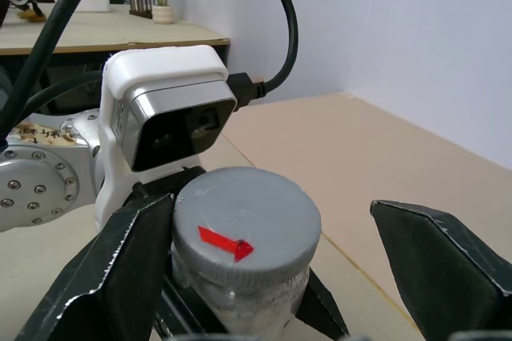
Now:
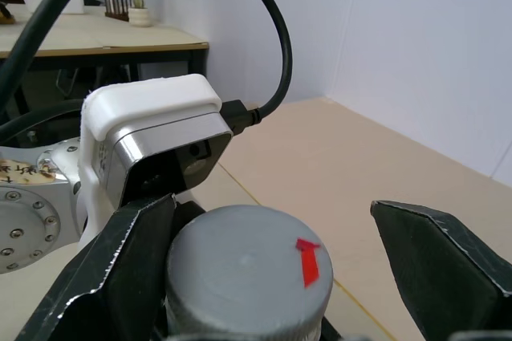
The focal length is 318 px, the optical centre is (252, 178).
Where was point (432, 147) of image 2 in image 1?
[454, 142]
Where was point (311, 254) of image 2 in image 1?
moved
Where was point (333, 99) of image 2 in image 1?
[353, 93]
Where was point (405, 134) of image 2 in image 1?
[426, 129]
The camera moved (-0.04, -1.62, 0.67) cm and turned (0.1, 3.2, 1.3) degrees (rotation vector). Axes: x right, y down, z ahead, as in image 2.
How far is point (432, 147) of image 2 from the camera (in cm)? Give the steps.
Same point in image 1: (454, 142)
Lens distortion: small
Corrected for the turn = (454, 142) rotated by (-0.1, -3.2, -1.3) degrees = (429, 140)
Parallax in y = 140 − 147 = -7 px, too small to triangulate
Depth by eye ≈ 63.5 cm
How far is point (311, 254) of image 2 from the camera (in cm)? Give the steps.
Same point in image 1: it moved, so can't triangulate
Depth by eye ≈ 8.7 cm
